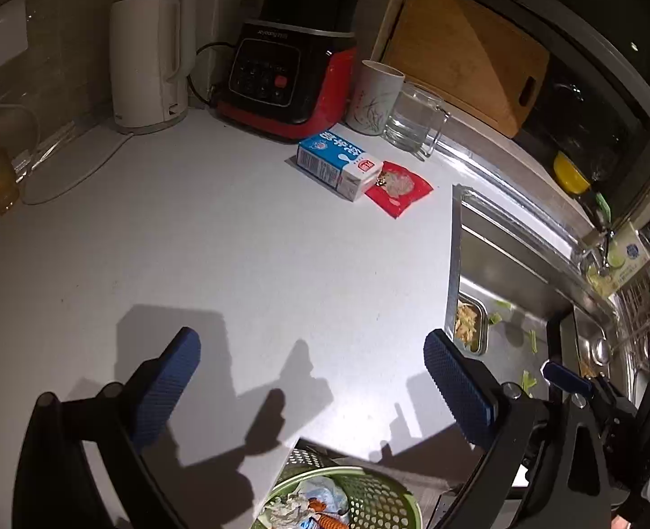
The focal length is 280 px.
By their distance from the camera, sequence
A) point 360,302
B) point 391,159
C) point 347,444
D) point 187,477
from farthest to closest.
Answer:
point 391,159 > point 360,302 > point 347,444 > point 187,477

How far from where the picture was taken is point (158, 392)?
0.070 meters

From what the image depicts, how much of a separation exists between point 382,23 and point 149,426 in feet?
2.115

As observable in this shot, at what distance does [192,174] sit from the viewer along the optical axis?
1.074 ft

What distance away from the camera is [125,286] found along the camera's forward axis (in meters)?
0.220

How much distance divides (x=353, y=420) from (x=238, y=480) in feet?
0.352

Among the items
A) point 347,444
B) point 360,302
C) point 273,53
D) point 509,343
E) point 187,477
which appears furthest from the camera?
point 509,343

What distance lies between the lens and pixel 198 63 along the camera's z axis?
1.198 ft

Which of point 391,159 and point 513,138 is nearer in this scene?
point 391,159

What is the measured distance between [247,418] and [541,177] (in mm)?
714

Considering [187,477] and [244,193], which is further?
[244,193]

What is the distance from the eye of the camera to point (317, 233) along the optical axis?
318mm

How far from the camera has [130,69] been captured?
26.3 cm

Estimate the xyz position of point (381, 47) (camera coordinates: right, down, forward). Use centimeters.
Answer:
(13.6, -49.1, 48.4)

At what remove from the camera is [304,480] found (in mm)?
171

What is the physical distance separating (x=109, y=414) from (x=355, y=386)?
0.676 ft

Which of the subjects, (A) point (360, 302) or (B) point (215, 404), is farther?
(A) point (360, 302)

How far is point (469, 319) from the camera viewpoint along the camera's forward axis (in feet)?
1.889

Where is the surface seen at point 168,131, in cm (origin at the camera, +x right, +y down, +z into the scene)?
(-26.2, -22.3, 37.5)

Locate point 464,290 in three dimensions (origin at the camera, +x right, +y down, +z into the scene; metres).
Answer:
(0.331, 0.062, 0.599)

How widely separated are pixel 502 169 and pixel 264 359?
616mm

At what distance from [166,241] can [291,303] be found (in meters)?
0.151

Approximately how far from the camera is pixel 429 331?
27.7cm
